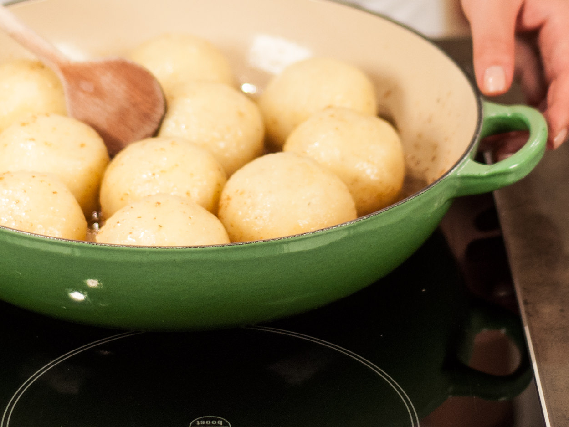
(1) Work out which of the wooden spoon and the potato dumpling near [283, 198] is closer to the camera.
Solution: The nearer to the camera, of the wooden spoon and the potato dumpling near [283, 198], is the potato dumpling.
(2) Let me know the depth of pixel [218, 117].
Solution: The depth of pixel [218, 117] is 67.4 centimeters.
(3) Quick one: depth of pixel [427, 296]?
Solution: Pixel [427, 296] sits 59.5 centimeters from the camera.
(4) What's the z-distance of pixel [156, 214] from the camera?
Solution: Pixel [156, 214] lies at roughly 57.3 centimeters from the camera.
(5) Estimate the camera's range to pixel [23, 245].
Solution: Pixel [23, 245] sits 52.1 centimeters from the camera.
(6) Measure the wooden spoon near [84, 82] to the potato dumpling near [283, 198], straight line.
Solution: The direct distance between the wooden spoon near [84, 82] and the potato dumpling near [283, 198] works out to 14.7 centimeters.
